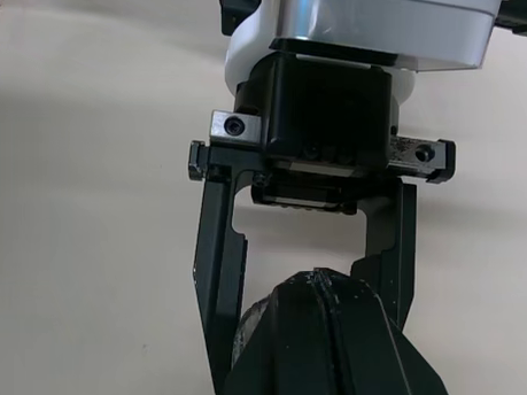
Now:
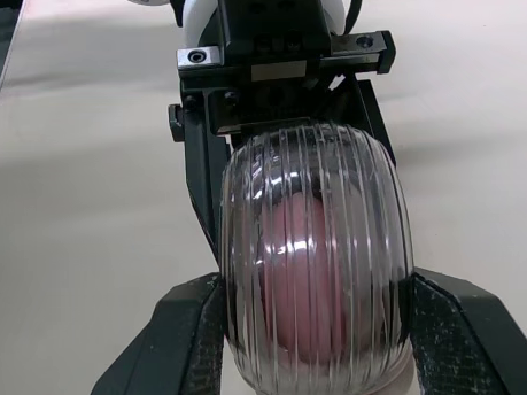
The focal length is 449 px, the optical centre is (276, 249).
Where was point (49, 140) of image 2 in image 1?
[54, 78]
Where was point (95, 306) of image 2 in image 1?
[76, 296]
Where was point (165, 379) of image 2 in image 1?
on the gripper
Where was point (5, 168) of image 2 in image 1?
[0, 100]
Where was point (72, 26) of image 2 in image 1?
out of view
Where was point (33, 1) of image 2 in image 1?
out of view
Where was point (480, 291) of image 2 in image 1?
on the gripper
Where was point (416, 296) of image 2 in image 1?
on the gripper
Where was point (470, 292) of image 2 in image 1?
on the gripper
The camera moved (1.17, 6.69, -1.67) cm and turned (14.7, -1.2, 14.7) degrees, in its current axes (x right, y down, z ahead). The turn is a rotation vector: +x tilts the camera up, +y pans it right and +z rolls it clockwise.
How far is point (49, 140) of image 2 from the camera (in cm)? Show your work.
In image 1: (54, 78)
Lens distortion: small
Without the rotation = (54, 78) rotated by (-14.7, 1.2, -14.7) degrees = (55, 256)
Parallax in y = 256 - 140 = 116 px
Pixels from centre = 256 - 249 = 7 px
Depth = (focal length · move down - pixels from centre · move ahead) / parallax = (449 · 6.69 - 7 · (-1.67)) / 116 = (3003.81 - (-11.69)) / 116 = 3015.5 / 116 = 26.0 cm
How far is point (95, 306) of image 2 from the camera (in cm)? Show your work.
In image 1: (76, 296)
Lens distortion: small
Without the rotation = (76, 296) rotated by (-14.7, 1.2, -14.7) degrees = (107, 469)
Parallax in y = 469 - 306 = 163 px
Pixels from centre = 469 - 249 = 220 px
Depth = (focal length · move down - pixels from centre · move ahead) / parallax = (449 · 6.69 - 220 · (-1.67)) / 163 = (3003.81 - (-367.4)) / 163 = 3371.21 / 163 = 20.7 cm
